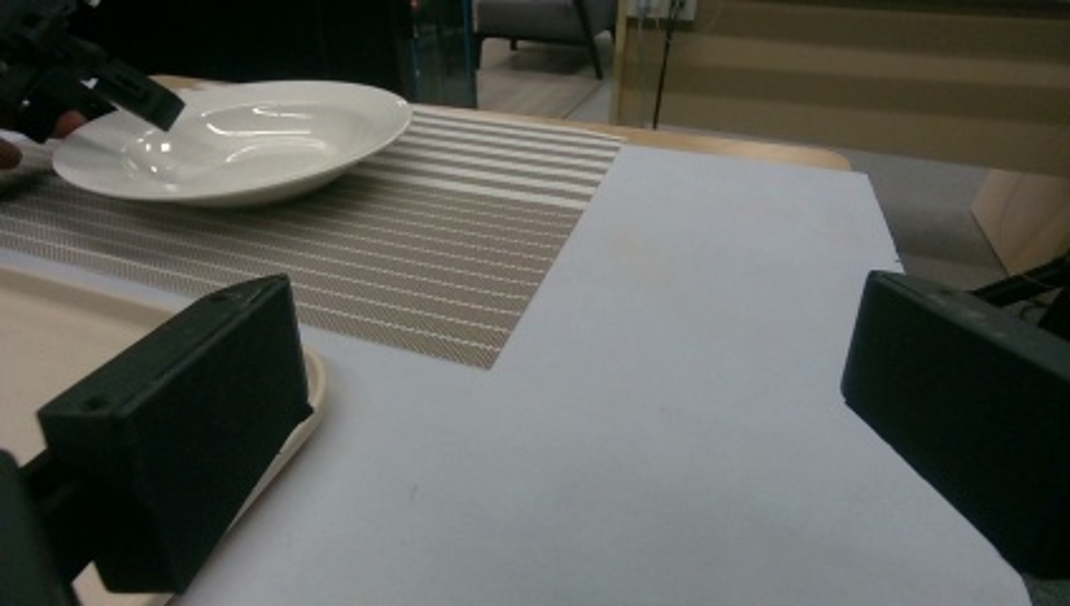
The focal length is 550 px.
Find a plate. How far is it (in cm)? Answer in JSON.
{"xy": [266, 140], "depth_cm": 41.3}
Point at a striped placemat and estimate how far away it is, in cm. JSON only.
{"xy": [415, 248], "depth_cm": 30.5}
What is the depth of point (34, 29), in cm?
29.2
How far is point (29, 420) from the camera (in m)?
0.199
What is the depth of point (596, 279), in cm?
28.0
